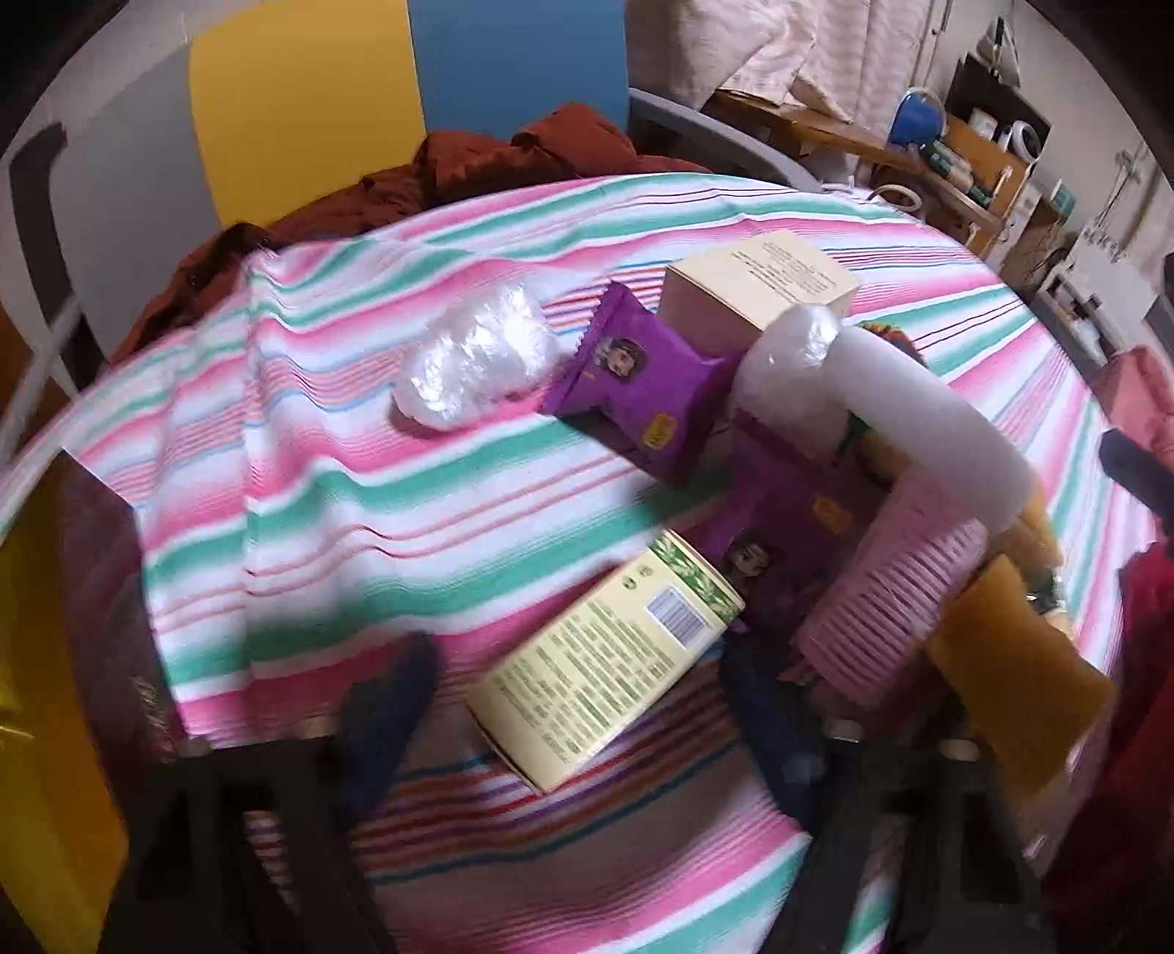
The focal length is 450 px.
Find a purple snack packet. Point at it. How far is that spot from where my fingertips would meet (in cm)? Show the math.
Where the fingertips would meet: pixel (576, 630), depth ~ 13.1 cm
Purple snack packet: pixel (633, 369), depth ~ 14.8 cm
Ahead = object depth - fingertip depth = 14.8 - 13.1 = 1.7 cm
Right of the fingertips ~ 2.0 cm
Down from the fingertips ~ -8.4 cm
Total distance = sqrt(ahead**2 + right**2 + down**2) = sqrt(1.7**2 + 2.0**2 + (-8.4)**2) = 8.8 cm
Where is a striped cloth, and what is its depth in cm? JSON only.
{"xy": [307, 531], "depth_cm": 13.7}
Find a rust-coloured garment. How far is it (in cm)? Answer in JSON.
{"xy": [572, 144], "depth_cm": 27.0}
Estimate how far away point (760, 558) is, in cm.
12.5
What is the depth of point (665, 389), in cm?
14.7
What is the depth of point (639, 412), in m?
0.153
